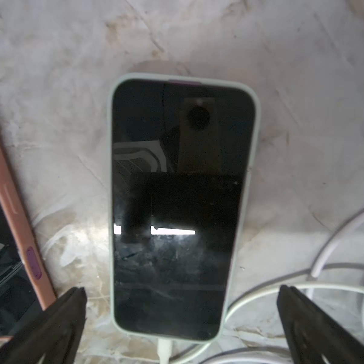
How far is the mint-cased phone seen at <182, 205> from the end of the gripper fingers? 4.1 cm, roughly.
